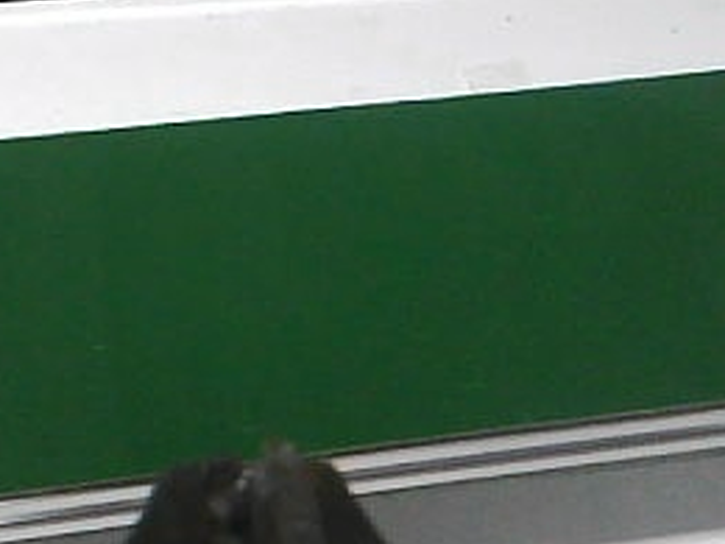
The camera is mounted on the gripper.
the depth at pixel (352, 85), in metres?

0.619 m

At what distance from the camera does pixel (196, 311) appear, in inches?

16.9 in

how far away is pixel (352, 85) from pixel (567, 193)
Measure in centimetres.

16.6 cm

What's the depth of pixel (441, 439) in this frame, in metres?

0.407 m

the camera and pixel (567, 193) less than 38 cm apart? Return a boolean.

false

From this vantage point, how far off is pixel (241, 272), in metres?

0.443 m

